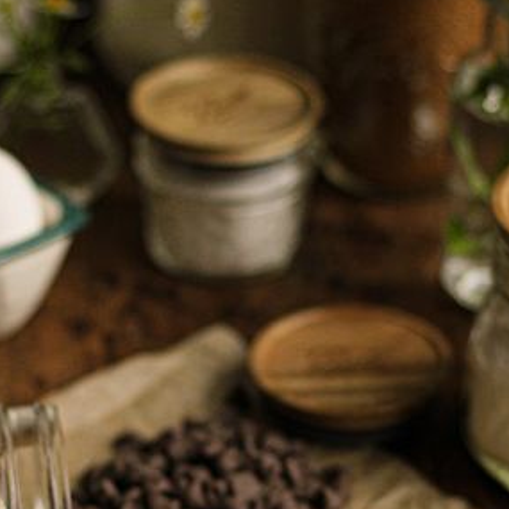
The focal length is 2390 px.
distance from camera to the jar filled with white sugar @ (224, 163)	99.4 centimeters
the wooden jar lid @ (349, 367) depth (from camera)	97.0 centimeters
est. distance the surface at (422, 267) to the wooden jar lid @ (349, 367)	10.5 centimeters
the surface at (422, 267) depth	105.8 centimeters
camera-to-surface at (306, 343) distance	98.2 centimeters
